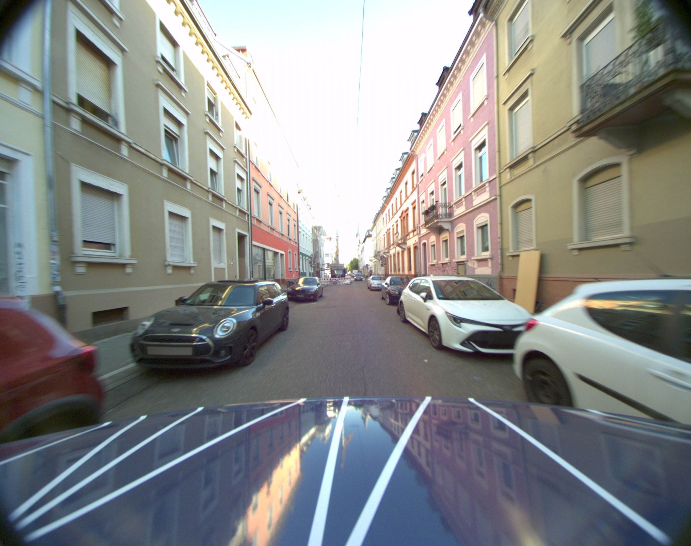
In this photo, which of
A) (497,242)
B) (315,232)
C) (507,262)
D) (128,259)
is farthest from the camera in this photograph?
(315,232)

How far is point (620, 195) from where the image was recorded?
549 centimetres

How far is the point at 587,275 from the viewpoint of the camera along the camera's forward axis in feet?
20.2

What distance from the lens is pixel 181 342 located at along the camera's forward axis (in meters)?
3.60

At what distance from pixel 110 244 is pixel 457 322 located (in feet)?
27.4

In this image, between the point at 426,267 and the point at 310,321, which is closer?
the point at 310,321

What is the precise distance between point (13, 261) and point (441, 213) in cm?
1685

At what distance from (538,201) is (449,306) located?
5569 mm

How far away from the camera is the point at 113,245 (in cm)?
628

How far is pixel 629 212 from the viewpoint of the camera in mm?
5178

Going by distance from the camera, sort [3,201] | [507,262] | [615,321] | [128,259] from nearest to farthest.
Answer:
[615,321], [3,201], [128,259], [507,262]

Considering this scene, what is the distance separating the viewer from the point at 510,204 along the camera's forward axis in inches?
354

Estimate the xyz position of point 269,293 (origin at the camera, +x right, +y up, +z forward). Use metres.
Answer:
(-1.98, -0.45, 6.22)

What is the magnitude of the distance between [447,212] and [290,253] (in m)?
15.5

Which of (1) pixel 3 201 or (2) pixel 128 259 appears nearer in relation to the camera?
(1) pixel 3 201

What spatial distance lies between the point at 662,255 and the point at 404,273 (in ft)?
72.5

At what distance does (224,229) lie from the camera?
11.5 m

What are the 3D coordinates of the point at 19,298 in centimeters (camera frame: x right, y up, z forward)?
(-593, -42, 440)

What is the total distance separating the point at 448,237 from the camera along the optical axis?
14474mm

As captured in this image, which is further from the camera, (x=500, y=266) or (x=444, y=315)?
(x=500, y=266)

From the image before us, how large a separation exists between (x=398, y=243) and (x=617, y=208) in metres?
19.4

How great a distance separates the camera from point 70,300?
512 centimetres

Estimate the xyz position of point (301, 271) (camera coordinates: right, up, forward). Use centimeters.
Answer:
(-550, 56, 2940)
